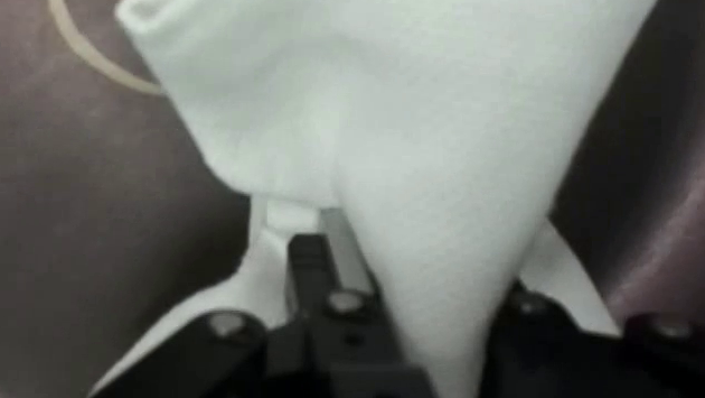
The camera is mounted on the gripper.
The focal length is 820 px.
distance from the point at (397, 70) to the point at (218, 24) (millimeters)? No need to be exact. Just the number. 32
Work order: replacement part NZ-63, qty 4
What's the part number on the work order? NZ-63
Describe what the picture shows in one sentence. A blurry close-up of a robot gripper with black jaws at a piece of white fabric, against a dull brownish-grey background.
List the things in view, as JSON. ["white cloth", "black gripper parts with screws", "thin cream-coloured curved strip", "brownish-grey background surface"]
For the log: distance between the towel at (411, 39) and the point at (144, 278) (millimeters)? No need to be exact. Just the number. 94
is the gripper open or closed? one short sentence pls It looks closed on the white fabric.
